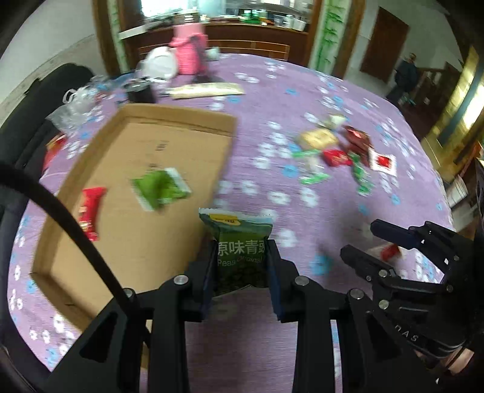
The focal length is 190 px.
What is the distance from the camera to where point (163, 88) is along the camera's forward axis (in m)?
0.339

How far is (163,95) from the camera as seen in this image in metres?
0.322

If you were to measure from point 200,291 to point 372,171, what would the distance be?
31.5cm

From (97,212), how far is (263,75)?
450 millimetres

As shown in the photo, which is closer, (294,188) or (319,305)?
(319,305)

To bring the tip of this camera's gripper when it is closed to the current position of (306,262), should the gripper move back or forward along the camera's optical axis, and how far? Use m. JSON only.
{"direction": "forward", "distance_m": 0.047}

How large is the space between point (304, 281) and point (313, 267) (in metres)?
0.115

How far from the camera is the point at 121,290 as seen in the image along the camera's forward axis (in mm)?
53

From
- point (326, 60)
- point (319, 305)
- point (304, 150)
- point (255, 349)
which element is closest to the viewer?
point (319, 305)

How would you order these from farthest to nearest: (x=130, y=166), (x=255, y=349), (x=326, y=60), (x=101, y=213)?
(x=326, y=60) > (x=130, y=166) > (x=101, y=213) > (x=255, y=349)

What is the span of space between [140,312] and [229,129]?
9.31 inches

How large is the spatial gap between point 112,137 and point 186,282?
0.911 ft

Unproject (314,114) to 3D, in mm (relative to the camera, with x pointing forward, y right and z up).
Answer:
(317, 146, 165)

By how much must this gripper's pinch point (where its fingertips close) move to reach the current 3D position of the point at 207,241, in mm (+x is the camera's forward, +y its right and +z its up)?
(48, -32, -7)

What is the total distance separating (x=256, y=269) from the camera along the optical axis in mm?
108

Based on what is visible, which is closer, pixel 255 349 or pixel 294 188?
pixel 255 349

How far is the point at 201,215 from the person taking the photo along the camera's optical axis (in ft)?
0.368

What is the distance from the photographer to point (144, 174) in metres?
0.213

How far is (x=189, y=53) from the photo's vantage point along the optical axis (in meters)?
0.326

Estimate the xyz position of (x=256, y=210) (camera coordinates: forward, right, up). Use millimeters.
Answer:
(203, 18, -13)

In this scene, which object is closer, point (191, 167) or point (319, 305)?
point (319, 305)

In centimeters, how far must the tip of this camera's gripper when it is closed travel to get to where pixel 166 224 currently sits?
9.5

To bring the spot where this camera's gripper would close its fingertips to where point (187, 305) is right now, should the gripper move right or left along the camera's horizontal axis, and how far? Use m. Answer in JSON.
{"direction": "left", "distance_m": 0.022}

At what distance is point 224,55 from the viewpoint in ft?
1.483

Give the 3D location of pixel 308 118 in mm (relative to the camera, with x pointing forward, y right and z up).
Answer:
(308, 129, 151)

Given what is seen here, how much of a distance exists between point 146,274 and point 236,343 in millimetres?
108

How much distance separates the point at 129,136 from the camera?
248 mm
